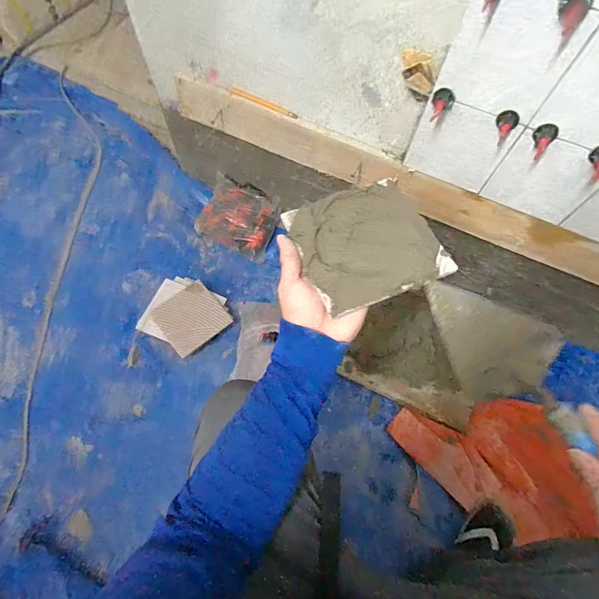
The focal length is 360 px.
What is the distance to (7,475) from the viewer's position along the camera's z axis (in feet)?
2.66

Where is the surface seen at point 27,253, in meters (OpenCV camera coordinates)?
(-0.770, -0.129, 1.032)

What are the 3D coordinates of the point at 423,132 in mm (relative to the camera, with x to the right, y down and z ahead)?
(214, -287, 629)

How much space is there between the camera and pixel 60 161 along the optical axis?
1204 millimetres

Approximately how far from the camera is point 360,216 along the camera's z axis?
405mm

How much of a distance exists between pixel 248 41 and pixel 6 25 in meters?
1.22

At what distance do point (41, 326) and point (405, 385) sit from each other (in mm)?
932

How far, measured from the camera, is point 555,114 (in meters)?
0.52

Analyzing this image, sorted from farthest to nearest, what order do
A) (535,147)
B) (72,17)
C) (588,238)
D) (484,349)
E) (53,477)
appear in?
1. (72,17)
2. (53,477)
3. (588,238)
4. (535,147)
5. (484,349)

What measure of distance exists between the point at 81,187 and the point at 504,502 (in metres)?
1.46

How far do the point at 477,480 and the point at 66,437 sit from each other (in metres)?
0.96

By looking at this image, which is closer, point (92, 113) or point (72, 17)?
point (92, 113)

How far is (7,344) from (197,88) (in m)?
0.78

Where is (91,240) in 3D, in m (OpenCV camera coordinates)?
(-0.603, -0.170, 1.055)

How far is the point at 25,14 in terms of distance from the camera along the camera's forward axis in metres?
1.32

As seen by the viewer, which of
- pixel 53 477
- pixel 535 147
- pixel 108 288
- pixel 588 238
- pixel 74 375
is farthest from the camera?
pixel 108 288

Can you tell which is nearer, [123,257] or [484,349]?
[484,349]

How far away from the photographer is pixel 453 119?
0.59m

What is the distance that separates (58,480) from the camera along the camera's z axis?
31.57 inches

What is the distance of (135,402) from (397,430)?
635mm

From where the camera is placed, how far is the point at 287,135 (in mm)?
793

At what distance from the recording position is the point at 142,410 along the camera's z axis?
2.879 ft

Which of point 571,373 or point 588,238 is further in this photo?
point 571,373
